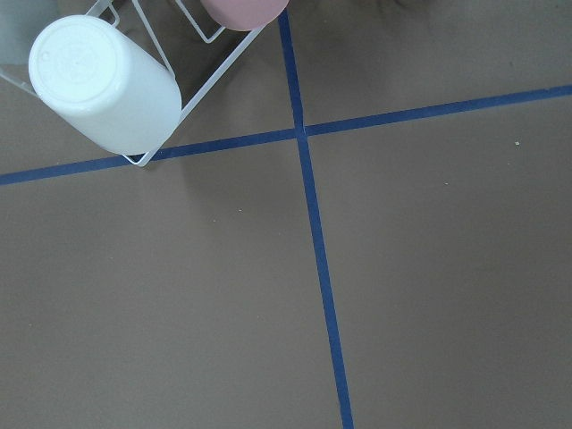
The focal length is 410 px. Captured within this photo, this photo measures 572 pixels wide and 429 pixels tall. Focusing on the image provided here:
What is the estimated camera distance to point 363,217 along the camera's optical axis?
396mm

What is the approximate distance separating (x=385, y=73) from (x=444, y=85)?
5.7cm

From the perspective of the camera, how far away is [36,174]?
40.5 centimetres

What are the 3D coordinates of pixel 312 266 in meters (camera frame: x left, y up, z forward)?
(-0.025, -0.048, 0.395)

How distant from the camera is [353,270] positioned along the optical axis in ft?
1.294

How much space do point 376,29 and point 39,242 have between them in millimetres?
387

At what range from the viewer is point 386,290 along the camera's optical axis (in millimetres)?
393

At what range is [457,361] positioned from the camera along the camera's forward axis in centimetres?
38.9

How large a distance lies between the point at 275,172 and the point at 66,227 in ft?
0.687

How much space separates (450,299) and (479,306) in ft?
0.093

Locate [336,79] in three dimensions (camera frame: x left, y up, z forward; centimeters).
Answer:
(-4.9, 13.3, 40.1)

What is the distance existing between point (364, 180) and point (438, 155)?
74mm

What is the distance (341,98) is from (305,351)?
244 mm

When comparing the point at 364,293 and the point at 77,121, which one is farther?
the point at 364,293

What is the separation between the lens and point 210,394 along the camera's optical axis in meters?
0.393

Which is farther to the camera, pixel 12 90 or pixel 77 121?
pixel 12 90

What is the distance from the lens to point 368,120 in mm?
398

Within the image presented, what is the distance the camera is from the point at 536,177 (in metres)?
0.394

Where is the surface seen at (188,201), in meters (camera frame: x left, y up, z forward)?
(0.094, 0.014, 0.400)

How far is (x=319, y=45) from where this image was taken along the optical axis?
1.320ft
